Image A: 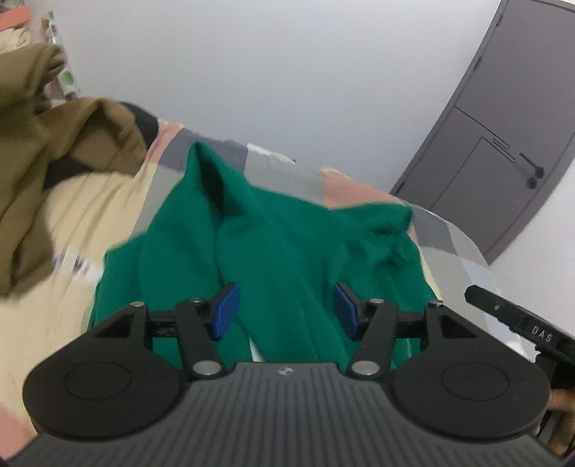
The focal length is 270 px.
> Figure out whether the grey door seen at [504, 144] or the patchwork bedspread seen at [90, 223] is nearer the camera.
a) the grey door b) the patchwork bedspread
b)
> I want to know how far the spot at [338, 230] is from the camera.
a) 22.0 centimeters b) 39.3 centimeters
b)
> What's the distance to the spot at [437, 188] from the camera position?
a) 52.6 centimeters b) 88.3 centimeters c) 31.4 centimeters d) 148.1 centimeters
d)
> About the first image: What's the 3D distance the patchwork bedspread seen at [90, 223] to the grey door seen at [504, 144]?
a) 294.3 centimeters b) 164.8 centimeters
b)
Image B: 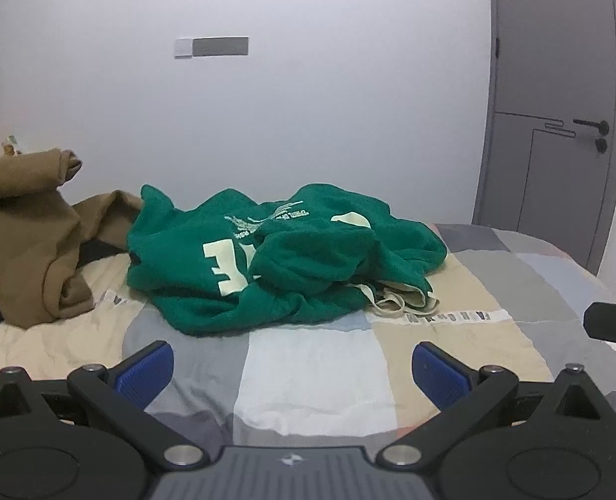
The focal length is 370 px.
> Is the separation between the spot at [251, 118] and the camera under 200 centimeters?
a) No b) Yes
b)
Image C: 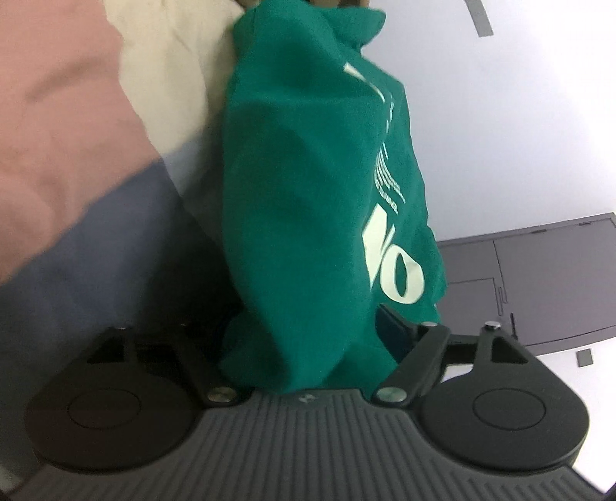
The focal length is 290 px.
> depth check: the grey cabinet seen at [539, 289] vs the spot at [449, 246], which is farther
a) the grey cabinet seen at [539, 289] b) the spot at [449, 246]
b)
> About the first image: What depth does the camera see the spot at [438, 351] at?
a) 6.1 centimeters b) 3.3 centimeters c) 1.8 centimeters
a)
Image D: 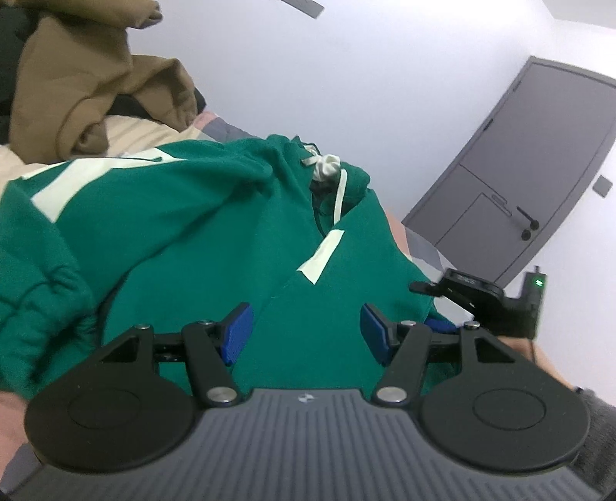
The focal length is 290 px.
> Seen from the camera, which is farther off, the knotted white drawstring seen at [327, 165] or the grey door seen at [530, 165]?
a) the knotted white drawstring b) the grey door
b)
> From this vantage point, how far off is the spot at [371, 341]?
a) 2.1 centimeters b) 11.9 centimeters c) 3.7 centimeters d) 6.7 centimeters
b)
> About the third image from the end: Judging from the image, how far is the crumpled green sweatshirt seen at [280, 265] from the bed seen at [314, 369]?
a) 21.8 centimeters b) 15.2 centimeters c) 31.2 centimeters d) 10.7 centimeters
b)
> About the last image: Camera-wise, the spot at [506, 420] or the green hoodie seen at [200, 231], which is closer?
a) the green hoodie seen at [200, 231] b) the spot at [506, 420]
b)
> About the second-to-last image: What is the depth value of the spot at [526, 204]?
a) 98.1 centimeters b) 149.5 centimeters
b)
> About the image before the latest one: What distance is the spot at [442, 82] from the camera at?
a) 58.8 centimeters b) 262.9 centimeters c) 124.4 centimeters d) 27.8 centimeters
c)
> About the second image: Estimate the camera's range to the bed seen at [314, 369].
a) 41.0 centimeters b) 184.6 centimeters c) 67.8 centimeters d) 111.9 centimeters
a)
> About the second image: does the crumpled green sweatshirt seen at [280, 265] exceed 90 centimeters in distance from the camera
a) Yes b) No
b)
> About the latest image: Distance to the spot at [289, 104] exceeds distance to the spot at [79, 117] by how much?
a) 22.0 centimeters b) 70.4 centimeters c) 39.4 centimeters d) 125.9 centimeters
d)
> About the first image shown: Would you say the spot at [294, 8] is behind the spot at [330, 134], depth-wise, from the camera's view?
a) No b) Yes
a)
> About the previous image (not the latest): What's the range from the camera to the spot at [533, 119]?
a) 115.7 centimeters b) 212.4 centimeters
a)
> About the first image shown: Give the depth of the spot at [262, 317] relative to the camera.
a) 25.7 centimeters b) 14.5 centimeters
a)
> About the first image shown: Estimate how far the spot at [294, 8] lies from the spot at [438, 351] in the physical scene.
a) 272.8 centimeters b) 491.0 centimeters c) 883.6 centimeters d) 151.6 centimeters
d)
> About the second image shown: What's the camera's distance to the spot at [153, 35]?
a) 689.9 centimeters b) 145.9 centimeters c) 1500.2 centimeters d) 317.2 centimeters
b)
